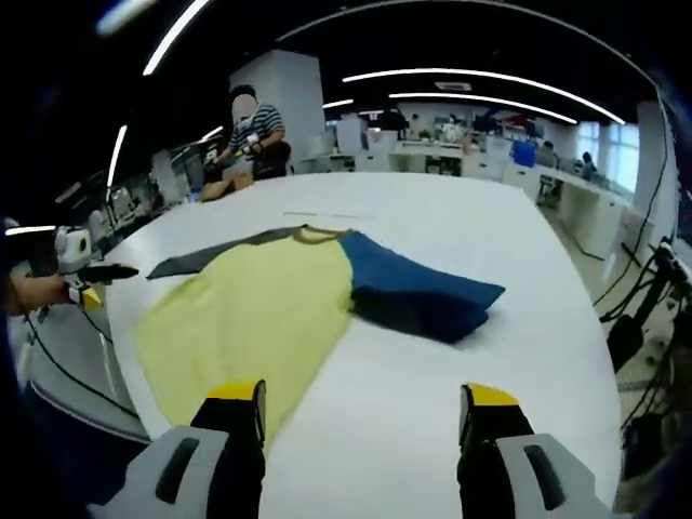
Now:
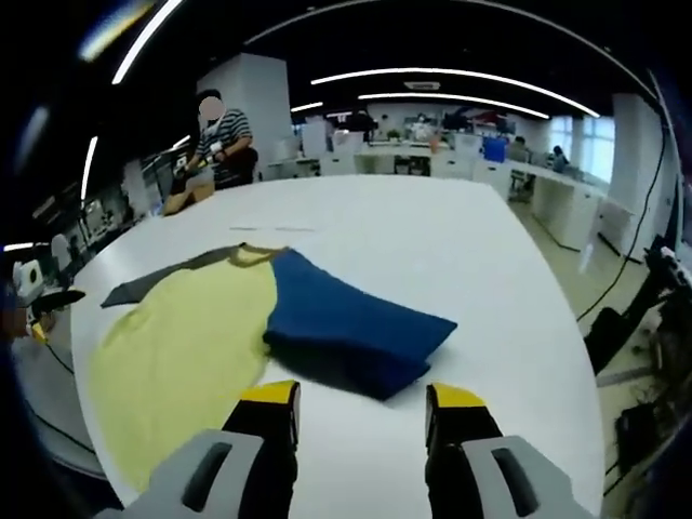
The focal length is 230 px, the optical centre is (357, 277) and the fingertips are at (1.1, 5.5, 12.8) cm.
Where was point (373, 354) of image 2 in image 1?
[444, 306]
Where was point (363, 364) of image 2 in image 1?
[435, 316]
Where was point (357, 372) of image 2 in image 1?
[430, 323]
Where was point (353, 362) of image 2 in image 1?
[426, 315]
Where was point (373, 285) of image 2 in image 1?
[431, 262]
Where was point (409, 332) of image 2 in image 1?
[468, 293]
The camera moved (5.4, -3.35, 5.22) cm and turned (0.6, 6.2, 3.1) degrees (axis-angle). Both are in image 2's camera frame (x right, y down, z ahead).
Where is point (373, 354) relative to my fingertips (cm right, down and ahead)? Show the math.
Match in image 1: (444, 306)
Lens distortion: small
With the camera's turn undone = (444, 306) rotated by (-0.6, -6.2, -3.1) degrees = (418, 303)
Parallax in y = 303 - 354 = -51 px
Pixels from centre = 303 - 277 = 26 px
Depth = (focal length * move down - pixels from centre * move ahead) / parallax = (230 * (-3.35) - 26 * 5.22) / (-51) = (-770.5 - 135.72) / (-51) = -906.22 / (-51) = 17.8 cm
Right of the camera ~ 1.3 cm
Down from the camera ~ 6.2 cm
From the fingertips = (right, down, depth) - fingertips = (1.3, 6.2, 17.8) - (1.1, 5.5, 12.8) = (0.2, 0.7, 5.0) cm
Between the fingers? no
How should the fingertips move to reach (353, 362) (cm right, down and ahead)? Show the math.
Match in image 1: (426, 315)
Lens distortion: too large to triangulate
Depth by eye ~ 18.4 cm
Right of the camera ~ -0.4 cm
Down from the camera ~ 7.2 cm
From the fingertips = (right, down, depth) - fingertips = (-0.4, 7.2, 18.4) - (1.1, 5.5, 12.8) = (-1.5, 1.7, 5.6) cm
Between the fingers? no
